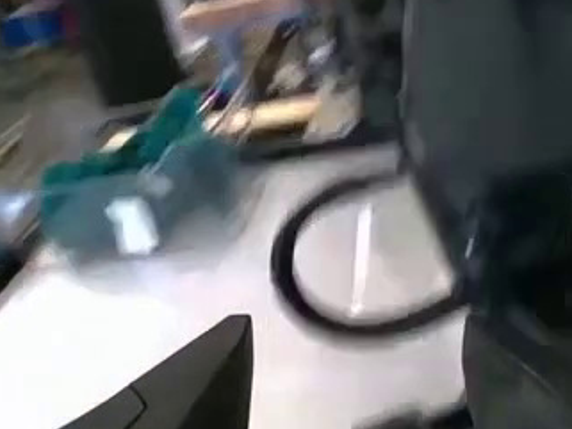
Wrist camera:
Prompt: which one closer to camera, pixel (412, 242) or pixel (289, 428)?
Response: It's pixel (289, 428).

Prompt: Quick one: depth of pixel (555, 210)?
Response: The depth is 14.3 cm.

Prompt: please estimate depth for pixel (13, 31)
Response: 482.0 cm or so.

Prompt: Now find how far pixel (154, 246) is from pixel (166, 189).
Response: 7.6 cm

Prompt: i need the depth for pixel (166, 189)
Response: Estimated at 47.2 cm.

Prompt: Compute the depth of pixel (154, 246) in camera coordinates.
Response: 52.6 cm.

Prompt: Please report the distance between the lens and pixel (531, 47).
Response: Looks like 13.5 cm.

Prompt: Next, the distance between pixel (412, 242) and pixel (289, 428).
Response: Estimated: 18.2 cm.

